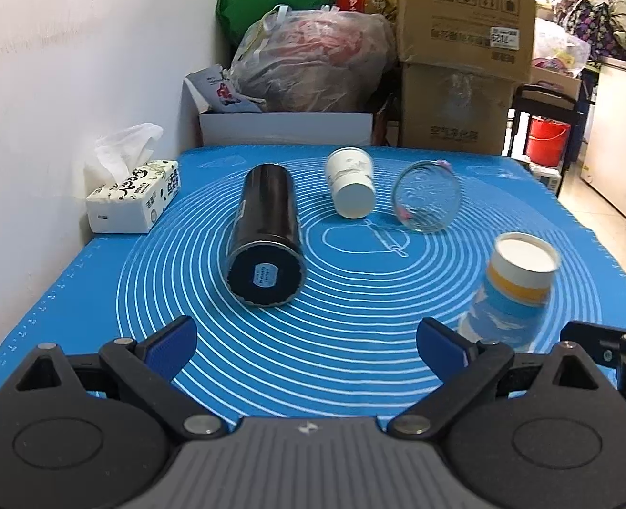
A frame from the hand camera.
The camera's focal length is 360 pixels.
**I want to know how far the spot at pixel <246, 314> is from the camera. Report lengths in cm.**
30.4

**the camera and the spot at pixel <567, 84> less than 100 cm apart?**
yep

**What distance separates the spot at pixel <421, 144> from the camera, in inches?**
29.1

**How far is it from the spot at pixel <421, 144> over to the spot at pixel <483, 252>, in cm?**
43.8

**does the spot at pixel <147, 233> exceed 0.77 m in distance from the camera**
nope

